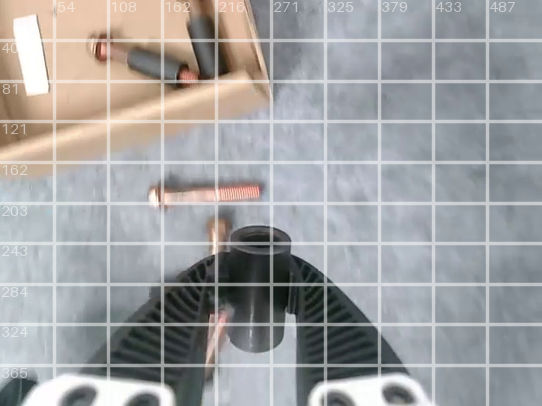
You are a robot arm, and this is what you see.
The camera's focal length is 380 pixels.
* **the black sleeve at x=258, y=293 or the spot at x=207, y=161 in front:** The black sleeve at x=258, y=293
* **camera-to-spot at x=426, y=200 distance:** 24.7 cm
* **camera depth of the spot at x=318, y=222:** 25.7 cm
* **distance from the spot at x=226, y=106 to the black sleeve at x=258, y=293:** 13.4 cm
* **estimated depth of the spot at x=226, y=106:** 21.6 cm
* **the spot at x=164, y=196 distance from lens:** 25.3 cm
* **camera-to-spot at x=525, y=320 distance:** 25.0 cm
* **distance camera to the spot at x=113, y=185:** 27.1 cm
